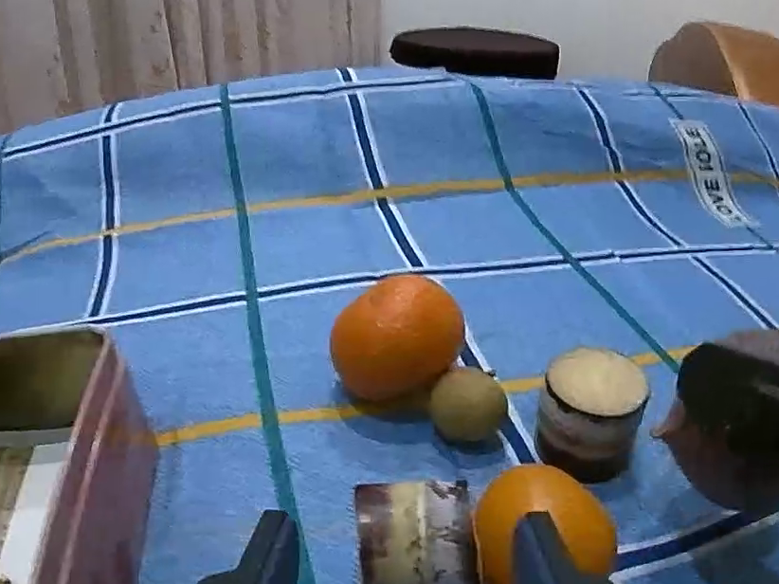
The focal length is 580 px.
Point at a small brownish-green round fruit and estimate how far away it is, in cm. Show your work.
Pixel: (469, 402)
Endpoints: (451, 445), (483, 372)
Size in the image = √((483 − 451)² + (445 − 372)²) = 80 px
Real size ≈ 2.5 cm
Depth = focal length × real size ÷ size in the image = 580 × 2.5 ÷ 80 = 18.1 cm
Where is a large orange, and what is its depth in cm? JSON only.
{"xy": [395, 335], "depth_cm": 18.2}
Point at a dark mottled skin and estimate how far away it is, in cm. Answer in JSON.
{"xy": [415, 546], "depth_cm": 12.8}
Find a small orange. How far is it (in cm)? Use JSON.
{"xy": [575, 502], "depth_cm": 13.6}
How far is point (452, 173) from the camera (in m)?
0.33
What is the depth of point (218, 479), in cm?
17.7
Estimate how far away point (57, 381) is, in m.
0.17
